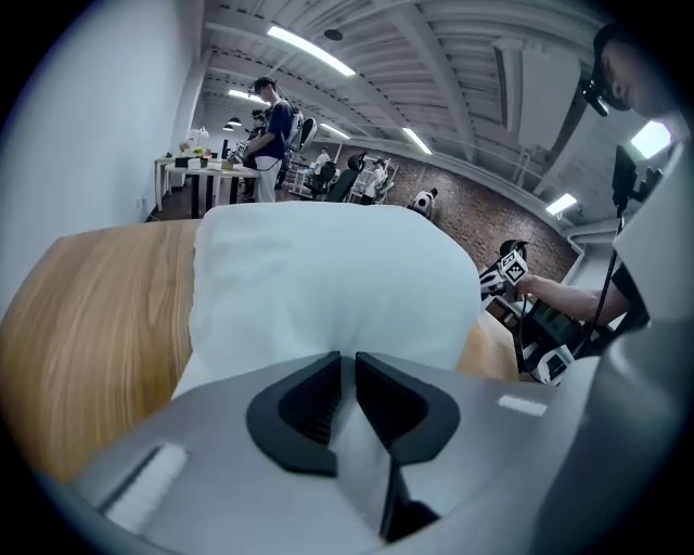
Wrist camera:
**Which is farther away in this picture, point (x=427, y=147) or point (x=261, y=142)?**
Point (x=427, y=147).

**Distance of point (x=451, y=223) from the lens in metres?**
Around 3.93 meters.

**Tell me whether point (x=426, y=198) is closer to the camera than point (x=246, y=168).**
No.

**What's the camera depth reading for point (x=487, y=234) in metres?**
Around 3.34 meters.

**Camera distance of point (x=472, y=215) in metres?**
Around 3.52 meters.

